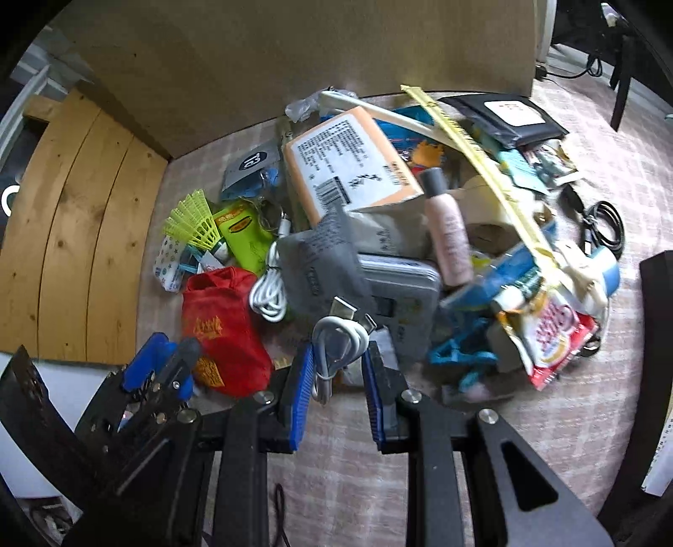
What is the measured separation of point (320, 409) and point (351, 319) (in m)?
0.13

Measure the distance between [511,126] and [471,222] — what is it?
0.12 m

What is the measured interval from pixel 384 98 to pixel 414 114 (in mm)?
58

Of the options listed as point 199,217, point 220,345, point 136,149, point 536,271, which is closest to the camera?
point 536,271

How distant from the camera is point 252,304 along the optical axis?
0.19 meters

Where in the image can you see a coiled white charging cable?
[337, 343]

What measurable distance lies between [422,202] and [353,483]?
235 millimetres

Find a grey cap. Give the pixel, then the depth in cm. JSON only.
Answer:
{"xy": [433, 182], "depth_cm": 13.9}

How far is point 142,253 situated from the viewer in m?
0.33

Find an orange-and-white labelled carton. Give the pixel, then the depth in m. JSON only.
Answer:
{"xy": [349, 162], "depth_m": 0.186}

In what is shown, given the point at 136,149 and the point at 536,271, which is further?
the point at 136,149

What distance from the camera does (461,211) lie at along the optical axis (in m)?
0.16

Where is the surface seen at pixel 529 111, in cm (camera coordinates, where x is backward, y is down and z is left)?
(-17.0, -17.8, -20.2)

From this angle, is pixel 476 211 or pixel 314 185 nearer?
pixel 476 211

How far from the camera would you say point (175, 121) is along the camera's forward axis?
0.921ft

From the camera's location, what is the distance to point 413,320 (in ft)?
0.53

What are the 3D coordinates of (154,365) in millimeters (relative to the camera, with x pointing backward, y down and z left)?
(-146, 62, 133)

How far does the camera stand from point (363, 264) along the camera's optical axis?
0.16m

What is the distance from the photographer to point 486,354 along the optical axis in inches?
5.74

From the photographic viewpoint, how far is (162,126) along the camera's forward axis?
284 mm
